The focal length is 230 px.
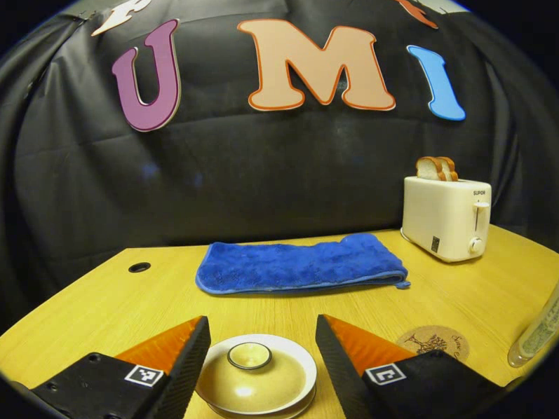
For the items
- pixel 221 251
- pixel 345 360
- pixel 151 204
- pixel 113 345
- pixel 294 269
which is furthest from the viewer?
pixel 151 204

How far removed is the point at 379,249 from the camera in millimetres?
333

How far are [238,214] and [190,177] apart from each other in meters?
0.140

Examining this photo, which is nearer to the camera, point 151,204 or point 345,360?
point 345,360

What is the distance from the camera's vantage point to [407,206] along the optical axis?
45.5 cm

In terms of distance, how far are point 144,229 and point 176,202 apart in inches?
4.80

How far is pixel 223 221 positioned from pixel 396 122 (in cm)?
49.5

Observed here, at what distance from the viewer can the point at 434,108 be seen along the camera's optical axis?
441 millimetres

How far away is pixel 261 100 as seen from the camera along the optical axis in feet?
1.382

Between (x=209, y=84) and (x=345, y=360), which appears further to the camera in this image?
(x=209, y=84)

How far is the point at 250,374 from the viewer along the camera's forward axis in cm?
9.9

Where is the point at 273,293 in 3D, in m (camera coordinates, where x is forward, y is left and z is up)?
(0.283, 0.007, -0.129)

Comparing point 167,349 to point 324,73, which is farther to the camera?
point 324,73

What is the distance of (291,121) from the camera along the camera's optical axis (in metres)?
0.441

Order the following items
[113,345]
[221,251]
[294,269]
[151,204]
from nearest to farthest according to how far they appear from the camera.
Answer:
[113,345], [294,269], [221,251], [151,204]

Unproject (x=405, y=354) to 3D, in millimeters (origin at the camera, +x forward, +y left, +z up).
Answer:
(78, -67, -81)

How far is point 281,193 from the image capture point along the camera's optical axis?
1.573 ft

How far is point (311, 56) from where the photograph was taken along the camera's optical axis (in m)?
0.405

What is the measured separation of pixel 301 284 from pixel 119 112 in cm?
57.5

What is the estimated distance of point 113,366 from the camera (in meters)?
0.053

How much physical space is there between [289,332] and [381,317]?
0.108 m

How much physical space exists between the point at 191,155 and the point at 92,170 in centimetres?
28.4

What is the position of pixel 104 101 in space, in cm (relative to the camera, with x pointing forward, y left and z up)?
(37.6, 43.6, 33.1)
